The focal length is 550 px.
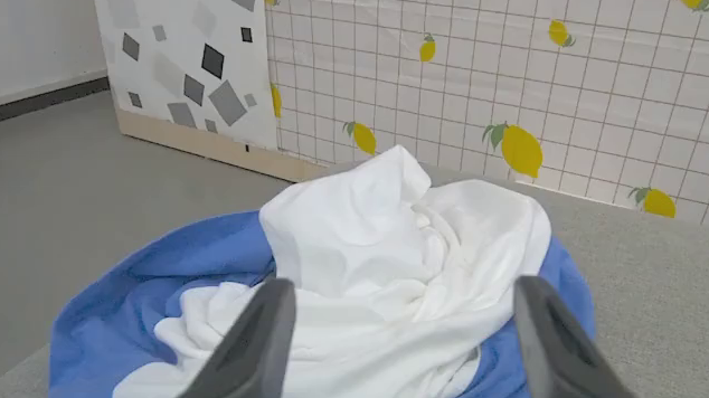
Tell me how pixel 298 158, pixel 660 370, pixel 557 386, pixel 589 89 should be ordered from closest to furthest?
1. pixel 557 386
2. pixel 660 370
3. pixel 589 89
4. pixel 298 158

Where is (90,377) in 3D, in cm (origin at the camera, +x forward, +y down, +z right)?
(27.4, 9.0, -13.4)

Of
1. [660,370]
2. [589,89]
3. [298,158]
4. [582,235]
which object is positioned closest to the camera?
[660,370]

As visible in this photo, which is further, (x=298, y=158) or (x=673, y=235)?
(x=298, y=158)

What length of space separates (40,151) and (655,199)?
59.55 inches

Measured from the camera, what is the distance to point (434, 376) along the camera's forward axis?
25.7cm

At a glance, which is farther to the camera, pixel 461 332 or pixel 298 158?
pixel 298 158

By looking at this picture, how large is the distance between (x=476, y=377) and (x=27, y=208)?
1.265 metres

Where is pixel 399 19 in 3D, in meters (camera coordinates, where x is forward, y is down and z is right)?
(1.030, -0.326, 0.085)

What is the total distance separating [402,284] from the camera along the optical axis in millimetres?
281

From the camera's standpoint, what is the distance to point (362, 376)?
0.242m

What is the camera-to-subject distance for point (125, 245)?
3.608 ft

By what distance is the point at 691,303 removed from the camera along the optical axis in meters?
0.336

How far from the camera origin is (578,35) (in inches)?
34.82

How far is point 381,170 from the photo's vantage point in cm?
32.6

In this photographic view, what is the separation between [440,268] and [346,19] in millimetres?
872

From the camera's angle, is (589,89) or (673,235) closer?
(673,235)

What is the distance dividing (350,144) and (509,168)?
35.2 cm

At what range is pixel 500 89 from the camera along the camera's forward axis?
0.984 m

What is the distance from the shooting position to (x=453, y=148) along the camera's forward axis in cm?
107.4

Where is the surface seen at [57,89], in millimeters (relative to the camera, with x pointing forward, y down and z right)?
(1832, -348, -950)

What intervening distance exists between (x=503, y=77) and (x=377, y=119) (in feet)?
0.906

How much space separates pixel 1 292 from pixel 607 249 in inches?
39.55
